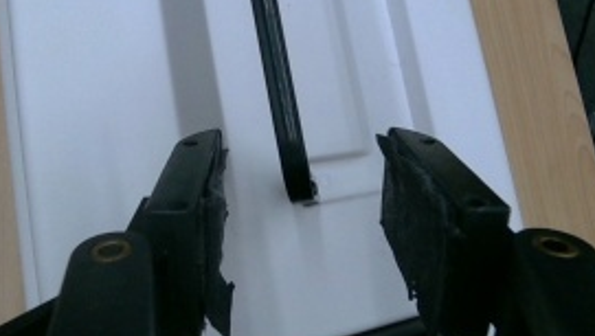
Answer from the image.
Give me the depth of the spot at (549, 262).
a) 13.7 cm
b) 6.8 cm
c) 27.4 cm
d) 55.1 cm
b
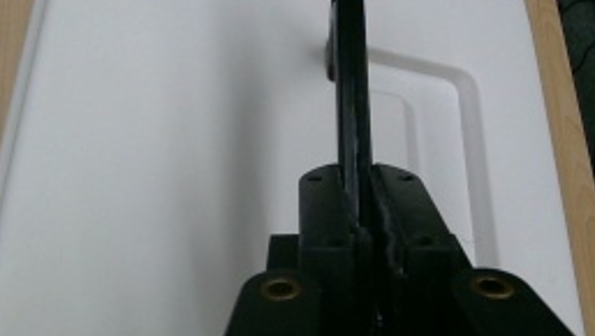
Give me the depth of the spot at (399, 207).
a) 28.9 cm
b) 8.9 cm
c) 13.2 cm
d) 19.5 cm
b
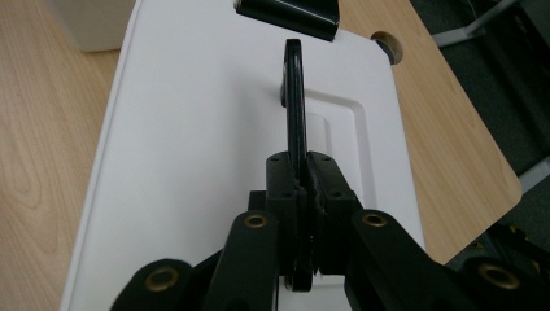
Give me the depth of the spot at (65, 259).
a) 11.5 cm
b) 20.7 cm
b
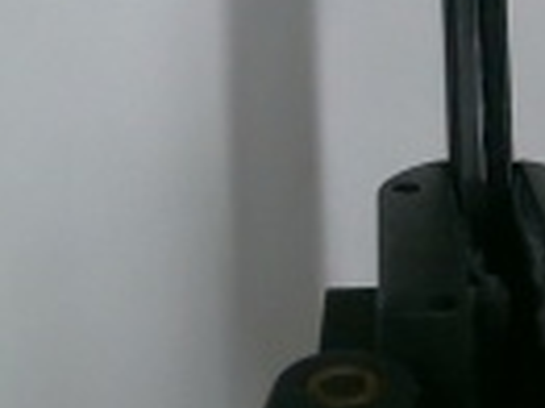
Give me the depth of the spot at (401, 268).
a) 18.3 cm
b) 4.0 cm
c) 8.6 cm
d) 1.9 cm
c
